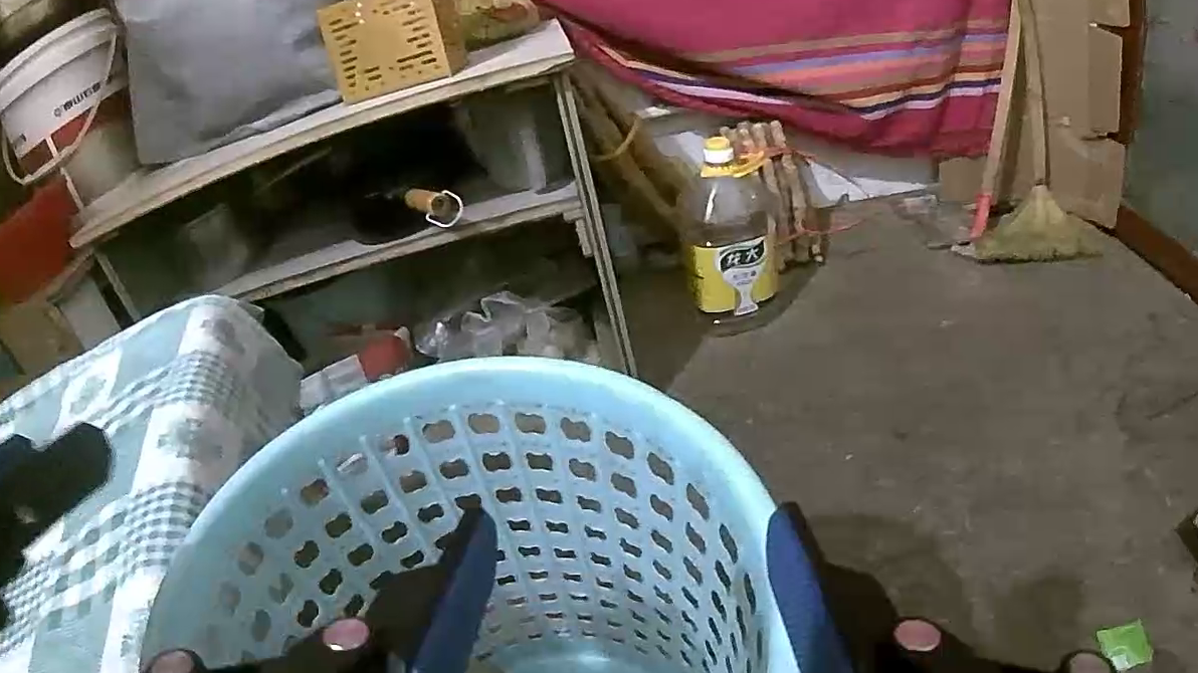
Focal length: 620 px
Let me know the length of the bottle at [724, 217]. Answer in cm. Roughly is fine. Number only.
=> 32
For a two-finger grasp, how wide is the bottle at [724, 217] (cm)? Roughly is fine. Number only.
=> 15
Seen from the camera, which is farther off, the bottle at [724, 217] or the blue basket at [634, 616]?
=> bottle
